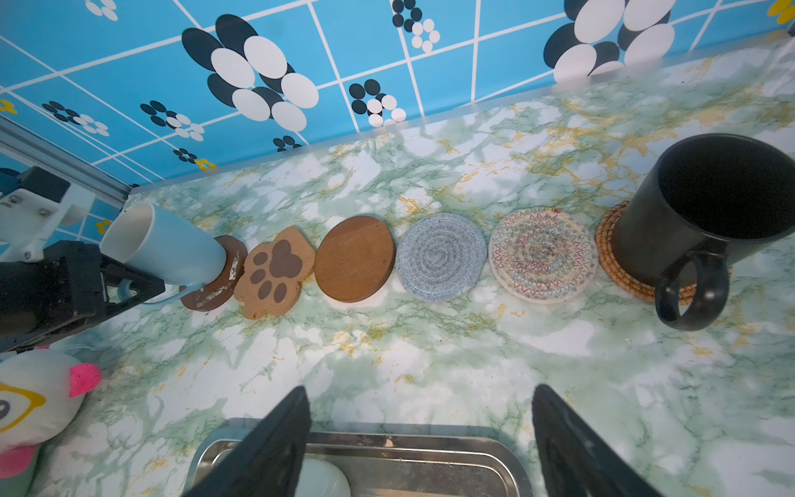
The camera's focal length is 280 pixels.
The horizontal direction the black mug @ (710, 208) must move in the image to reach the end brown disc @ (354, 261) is left.
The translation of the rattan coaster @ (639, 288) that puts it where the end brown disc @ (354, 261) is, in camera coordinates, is 28.5 centimetres to the left, 1.9 centimetres up and 9.1 centimetres forward.
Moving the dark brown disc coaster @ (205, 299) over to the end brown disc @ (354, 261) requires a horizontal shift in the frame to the right.
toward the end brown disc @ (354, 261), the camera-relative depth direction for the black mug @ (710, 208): farther
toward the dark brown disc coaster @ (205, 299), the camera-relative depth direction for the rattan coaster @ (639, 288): farther
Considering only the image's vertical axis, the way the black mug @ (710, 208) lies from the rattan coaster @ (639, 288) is up.
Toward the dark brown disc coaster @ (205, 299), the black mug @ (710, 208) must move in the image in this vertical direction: down.
